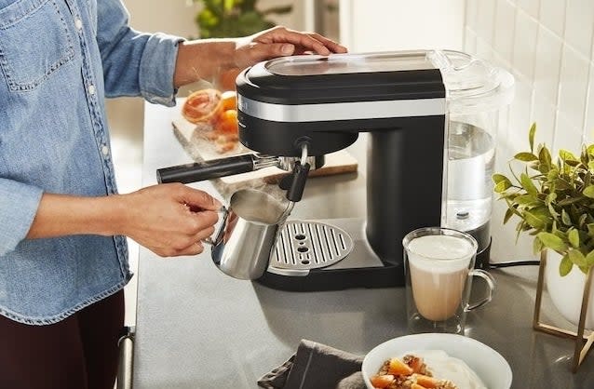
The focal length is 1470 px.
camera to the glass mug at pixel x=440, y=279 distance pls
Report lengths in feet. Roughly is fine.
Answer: 5
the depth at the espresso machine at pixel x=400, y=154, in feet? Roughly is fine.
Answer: 6
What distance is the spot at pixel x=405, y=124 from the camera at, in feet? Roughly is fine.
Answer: 5
